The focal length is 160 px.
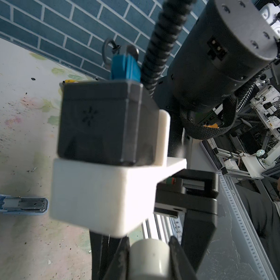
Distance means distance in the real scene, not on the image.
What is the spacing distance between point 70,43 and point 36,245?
1.720ft

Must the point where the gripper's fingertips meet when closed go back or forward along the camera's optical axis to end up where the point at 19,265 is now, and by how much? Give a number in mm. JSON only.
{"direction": "forward", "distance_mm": 133}

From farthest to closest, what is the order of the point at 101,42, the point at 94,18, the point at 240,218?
1. the point at 240,218
2. the point at 101,42
3. the point at 94,18

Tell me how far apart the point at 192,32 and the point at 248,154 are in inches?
39.90

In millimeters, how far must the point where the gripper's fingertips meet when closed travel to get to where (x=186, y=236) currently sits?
32

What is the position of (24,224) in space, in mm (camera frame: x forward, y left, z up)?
(251, 183, -126)

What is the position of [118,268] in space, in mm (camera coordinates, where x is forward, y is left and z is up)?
(66, 9, -53)

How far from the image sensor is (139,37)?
0.548 metres

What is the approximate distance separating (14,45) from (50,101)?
0.563 ft

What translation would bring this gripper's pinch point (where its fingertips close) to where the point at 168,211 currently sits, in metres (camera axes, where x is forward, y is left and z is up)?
(0.022, -0.017, 0.008)

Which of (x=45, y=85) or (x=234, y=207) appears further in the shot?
(x=234, y=207)

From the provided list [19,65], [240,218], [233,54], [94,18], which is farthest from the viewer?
[240,218]

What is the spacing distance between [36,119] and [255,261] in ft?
2.644

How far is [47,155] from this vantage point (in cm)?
33.0

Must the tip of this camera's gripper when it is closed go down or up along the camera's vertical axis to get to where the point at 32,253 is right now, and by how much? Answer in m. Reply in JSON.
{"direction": "down", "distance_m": 0.103}

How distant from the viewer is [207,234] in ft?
0.327

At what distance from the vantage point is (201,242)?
0.330 ft

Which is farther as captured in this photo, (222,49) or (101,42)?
(101,42)

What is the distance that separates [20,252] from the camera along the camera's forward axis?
0.231m

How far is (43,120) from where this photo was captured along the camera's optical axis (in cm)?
36.7

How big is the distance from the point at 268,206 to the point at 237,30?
1212mm

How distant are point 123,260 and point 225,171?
2.538ft

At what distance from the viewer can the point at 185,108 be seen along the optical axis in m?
0.139

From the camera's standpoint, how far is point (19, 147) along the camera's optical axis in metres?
0.310

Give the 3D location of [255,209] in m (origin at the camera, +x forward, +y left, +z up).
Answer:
(0.827, -0.658, -0.371)

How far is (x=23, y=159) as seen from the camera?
30.3 cm

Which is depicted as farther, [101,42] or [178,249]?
[101,42]
